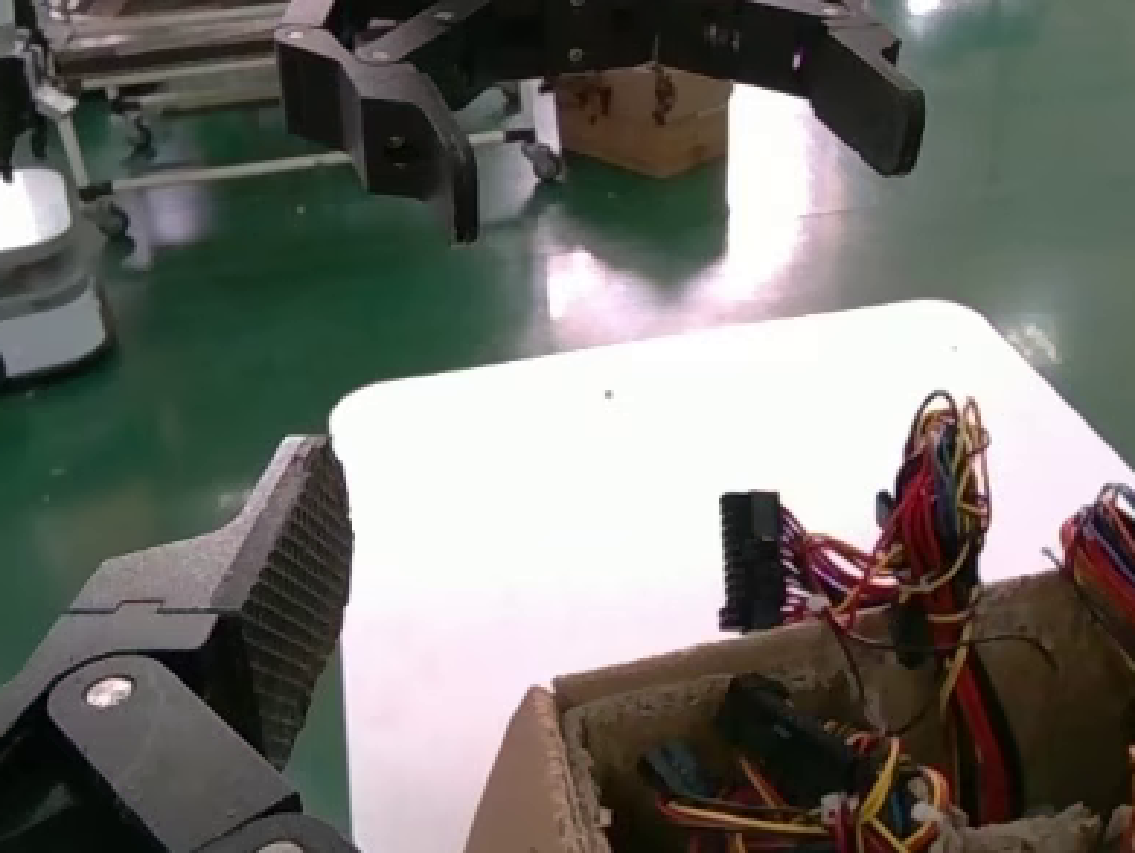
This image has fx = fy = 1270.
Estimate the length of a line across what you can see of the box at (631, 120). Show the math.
Actual size ≈ 44.1 cm
Opposite edges: (560, 120), (726, 120)
Size in the image = 726 - 560 = 166 px
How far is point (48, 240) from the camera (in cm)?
208.6
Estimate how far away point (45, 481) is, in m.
2.011
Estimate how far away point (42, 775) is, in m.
0.097
